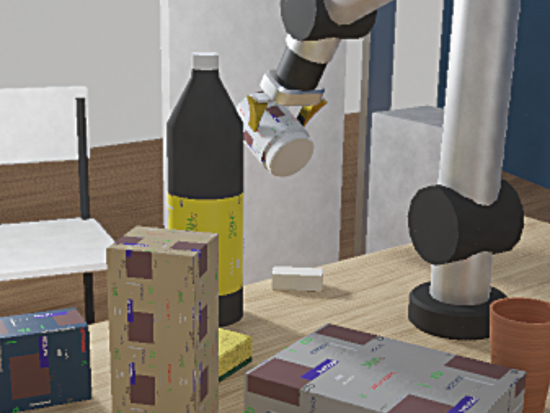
Does the cup at (527,345) or the bottle at (209,175) sit farther from the camera?
a) the bottle
b) the cup
Answer:
a
Under 57 centimeters from the camera, the point at (475,137)?
a) No
b) Yes
Answer:
a
How do the point at (196,155) and the box at (385,407) compare, which is closer to the camera?
a) the box at (385,407)
b) the point at (196,155)
Answer:
a
Which is closer to the camera if you compare the point at (62,325) and the jar at (278,139)?
a) the point at (62,325)
b) the jar at (278,139)
Answer:
a
How far from the camera would you say the point at (296,25) is?
a) 142.6 centimeters
b) 244.5 centimeters
Answer:
a
How far from the camera would you say the point at (544,404) is?
a) 70.4 centimeters
b) 99.8 centimeters
c) 49.6 centimeters
Answer:
b
